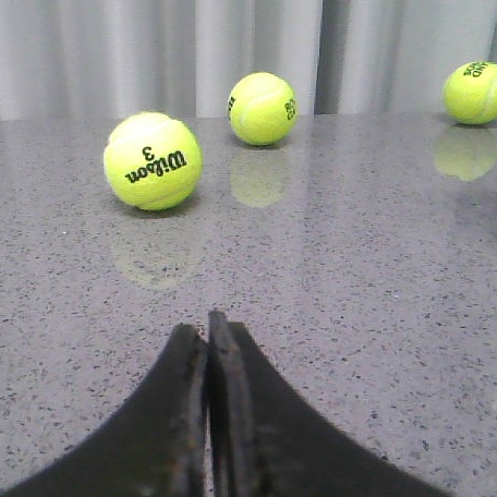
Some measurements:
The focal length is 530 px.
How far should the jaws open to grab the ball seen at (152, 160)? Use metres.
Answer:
Roughly 0.067 metres.
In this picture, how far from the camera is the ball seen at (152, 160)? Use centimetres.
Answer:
Roughly 34.7 centimetres.
